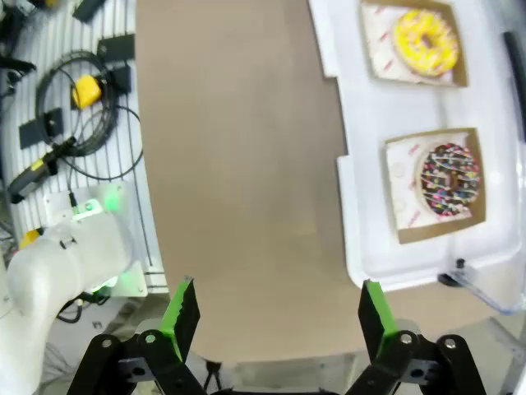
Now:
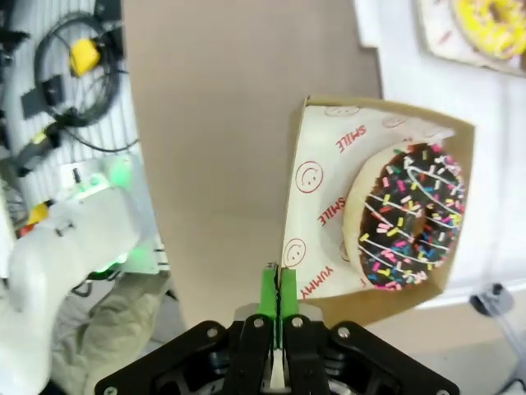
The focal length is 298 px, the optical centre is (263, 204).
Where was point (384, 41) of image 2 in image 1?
[342, 71]
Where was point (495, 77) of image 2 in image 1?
[430, 90]
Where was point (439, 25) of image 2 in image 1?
[383, 55]
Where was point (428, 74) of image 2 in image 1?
[377, 94]
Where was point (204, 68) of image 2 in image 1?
[202, 97]
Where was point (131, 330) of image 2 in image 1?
hidden
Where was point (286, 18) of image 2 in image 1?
[266, 58]
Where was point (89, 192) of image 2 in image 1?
[85, 214]
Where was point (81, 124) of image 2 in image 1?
[78, 154]
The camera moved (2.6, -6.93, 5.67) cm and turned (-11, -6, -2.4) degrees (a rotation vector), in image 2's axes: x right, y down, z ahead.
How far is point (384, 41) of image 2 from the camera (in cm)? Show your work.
Match in image 1: (342, 71)
Lens distortion: too large to triangulate
Depth ≈ 23.6 cm
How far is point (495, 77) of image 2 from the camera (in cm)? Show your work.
Match in image 1: (430, 90)
Lens distortion: too large to triangulate
Depth ≈ 22.2 cm
